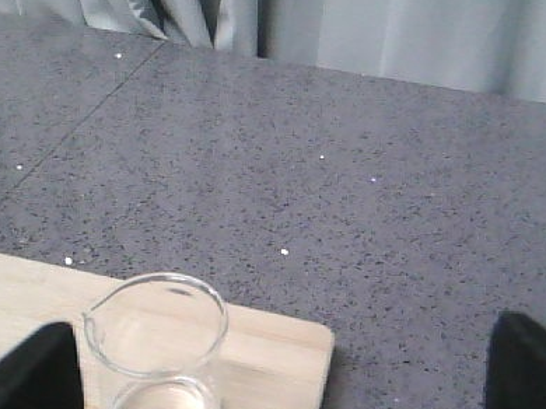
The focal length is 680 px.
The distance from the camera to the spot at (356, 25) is 23.7 inches.
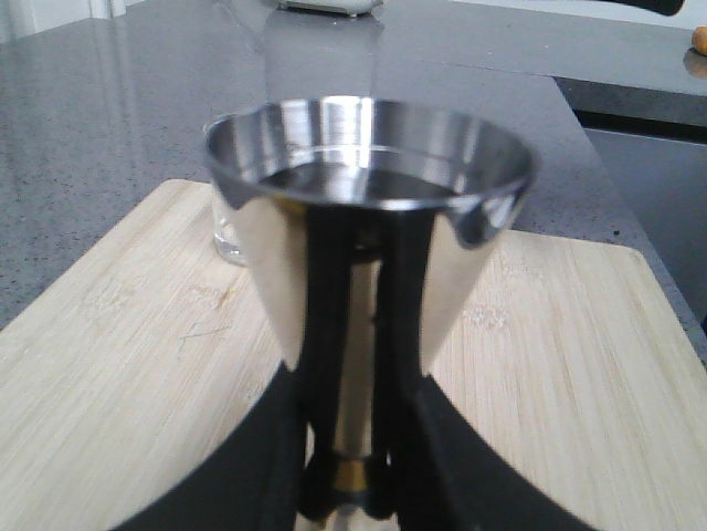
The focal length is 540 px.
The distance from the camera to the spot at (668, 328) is 9.9 inches.
